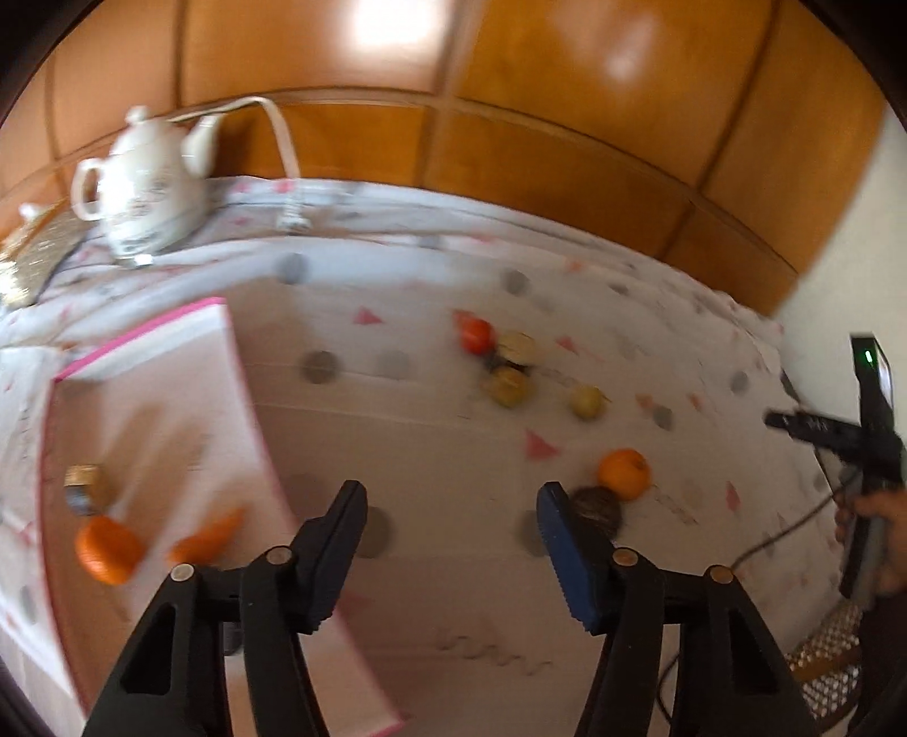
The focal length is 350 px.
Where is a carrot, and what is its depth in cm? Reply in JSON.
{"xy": [207, 539], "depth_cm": 13.9}
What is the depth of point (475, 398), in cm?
25.7
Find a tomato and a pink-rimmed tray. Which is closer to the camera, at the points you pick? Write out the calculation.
Tomato: at (475, 335), depth ≈ 26.9 cm
Pink-rimmed tray: at (170, 363), depth ≈ 20.7 cm
Compare the depths: 20.7 < 26.9
Closer to the camera: pink-rimmed tray
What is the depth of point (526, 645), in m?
0.157
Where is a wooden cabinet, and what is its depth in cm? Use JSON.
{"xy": [511, 142], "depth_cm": 35.0}
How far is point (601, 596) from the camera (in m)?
0.063
